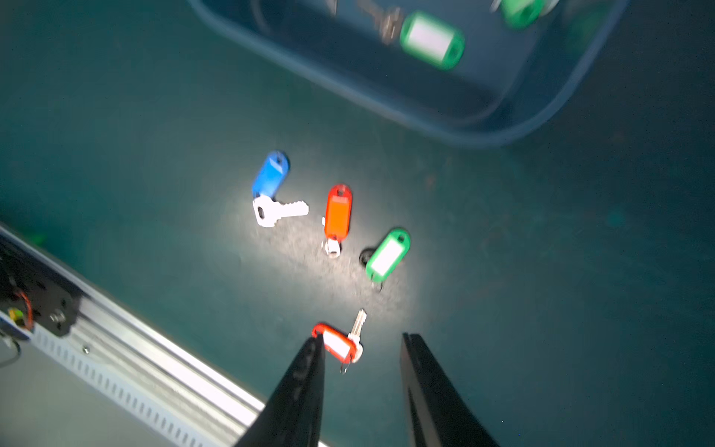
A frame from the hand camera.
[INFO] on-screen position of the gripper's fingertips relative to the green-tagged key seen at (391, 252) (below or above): below
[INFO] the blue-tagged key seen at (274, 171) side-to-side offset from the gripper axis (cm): 8.1 to the left
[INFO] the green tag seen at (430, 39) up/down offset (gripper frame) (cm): 11.3 up
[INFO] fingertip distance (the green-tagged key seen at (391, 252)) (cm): 13.1
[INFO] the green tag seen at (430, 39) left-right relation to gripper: right
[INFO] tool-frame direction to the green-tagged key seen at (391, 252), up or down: down
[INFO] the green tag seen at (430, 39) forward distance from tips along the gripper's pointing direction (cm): 15.9
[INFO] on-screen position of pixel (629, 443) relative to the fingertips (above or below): below
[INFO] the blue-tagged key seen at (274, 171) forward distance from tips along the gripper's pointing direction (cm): 15.9
